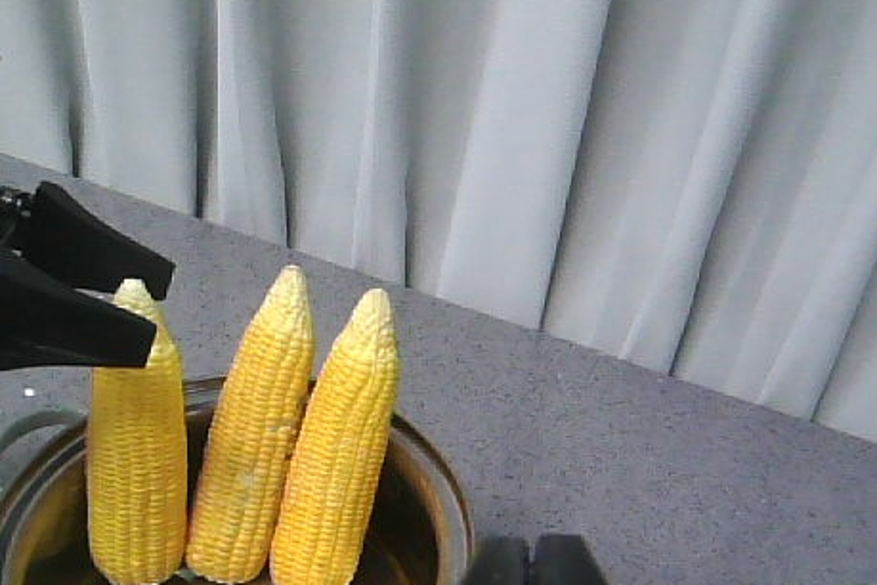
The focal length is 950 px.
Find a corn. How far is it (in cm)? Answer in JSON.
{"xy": [256, 419], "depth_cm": 50.8}
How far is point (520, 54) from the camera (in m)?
0.686
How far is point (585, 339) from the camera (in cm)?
83.3
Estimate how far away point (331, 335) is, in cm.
78.5
